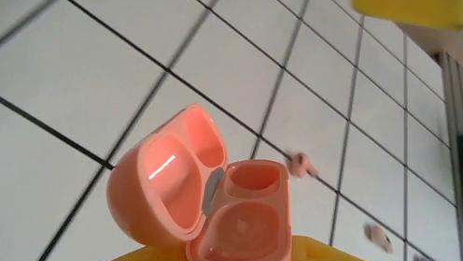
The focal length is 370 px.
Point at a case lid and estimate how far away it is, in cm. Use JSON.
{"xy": [167, 215], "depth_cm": 7.0}
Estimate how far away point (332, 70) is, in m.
0.453
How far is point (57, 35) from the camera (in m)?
0.266
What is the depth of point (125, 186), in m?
0.069
